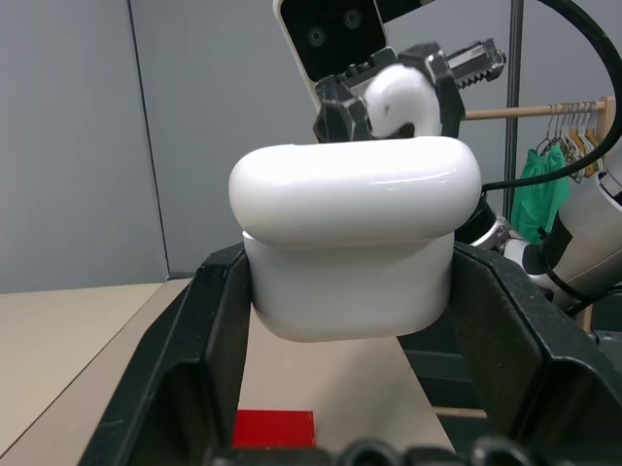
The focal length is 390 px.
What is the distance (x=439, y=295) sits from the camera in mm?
89

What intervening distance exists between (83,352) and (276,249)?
1.740 ft

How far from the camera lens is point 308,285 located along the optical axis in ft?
0.290

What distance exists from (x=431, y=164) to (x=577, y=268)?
0.905 ft

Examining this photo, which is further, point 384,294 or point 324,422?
point 324,422

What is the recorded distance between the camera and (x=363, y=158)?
7.5 cm

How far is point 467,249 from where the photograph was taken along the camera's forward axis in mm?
87

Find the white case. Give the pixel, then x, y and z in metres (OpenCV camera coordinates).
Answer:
[356, 243], at (0.009, 0.002, 0.080)

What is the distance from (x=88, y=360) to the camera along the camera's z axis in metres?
0.478

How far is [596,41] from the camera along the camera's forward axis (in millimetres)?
183

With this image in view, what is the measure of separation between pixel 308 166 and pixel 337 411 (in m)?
0.320

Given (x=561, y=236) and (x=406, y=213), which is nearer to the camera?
(x=406, y=213)

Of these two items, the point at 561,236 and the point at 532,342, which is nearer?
the point at 532,342

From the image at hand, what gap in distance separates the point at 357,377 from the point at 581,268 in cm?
22.5

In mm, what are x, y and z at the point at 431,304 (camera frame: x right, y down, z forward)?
(28, 16, 89)

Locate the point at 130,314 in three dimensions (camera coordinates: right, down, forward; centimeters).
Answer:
(-29.2, 12.7, 60.6)

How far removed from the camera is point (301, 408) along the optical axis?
13.83 inches

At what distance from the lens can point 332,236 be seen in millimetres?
77
